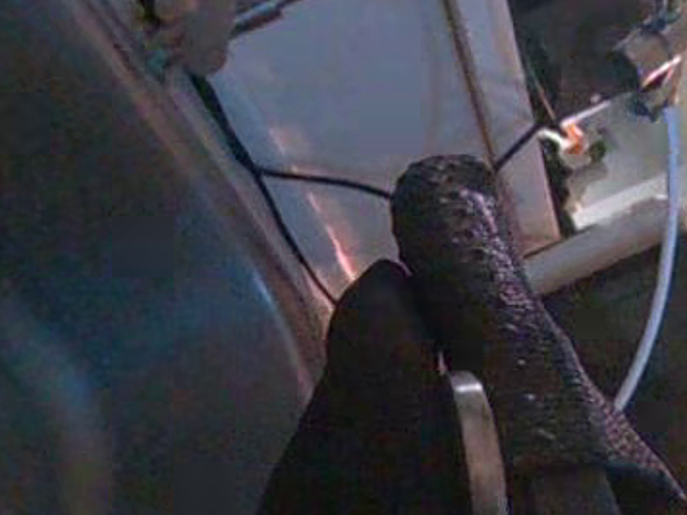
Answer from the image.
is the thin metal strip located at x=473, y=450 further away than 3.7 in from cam Nope
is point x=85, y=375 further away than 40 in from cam Nope
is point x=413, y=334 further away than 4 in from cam Nope
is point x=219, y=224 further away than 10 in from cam Yep
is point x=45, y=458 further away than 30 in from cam Nope
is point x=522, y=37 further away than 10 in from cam Yep
